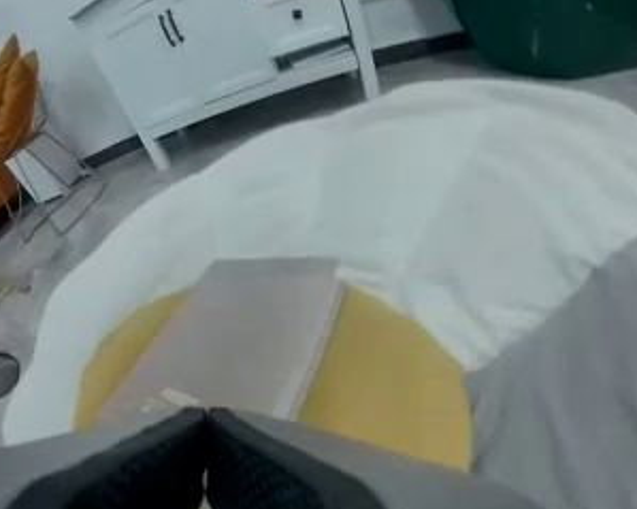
Seen from the camera, pixel column 7, row 5 lies at a depth of 94.3 cm.
Checking pixel column 71, row 11 against pixel column 205, row 341, the one with less depth is pixel column 205, row 341.
Between pixel column 111, row 148 and pixel column 209, row 101, the more distant from the lens is pixel column 111, row 148.
The camera depth at pixel column 282, row 60 is 107.1 cm.
As the crow flies, pixel column 71, row 11 to pixel column 205, row 341 is 130.1 cm.
The image puts pixel column 118, row 73 at a depth of 97.4 cm.
The straight-line distance between pixel column 111, row 148 and pixel column 7, row 5 is 107.4 cm.
